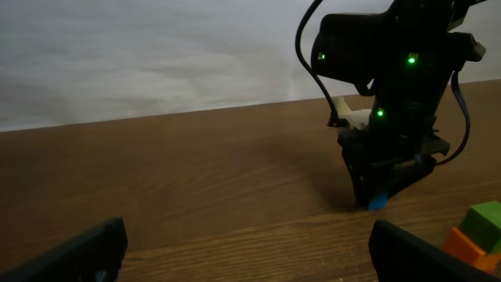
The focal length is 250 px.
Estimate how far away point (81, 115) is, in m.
0.589
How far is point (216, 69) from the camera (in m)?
0.600
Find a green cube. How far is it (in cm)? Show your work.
Position in the image: (481, 225)
Endpoints: (480, 204), (480, 247)
Apparent size = 247 - 204 = 43 px
True size ≈ 3.6 cm
Distance = focal length × true size / apparent size = 250 × 3.6 / 43 = 20.9 cm
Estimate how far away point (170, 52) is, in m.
0.559
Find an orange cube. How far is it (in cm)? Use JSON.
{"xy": [459, 247], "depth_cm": 22.7}
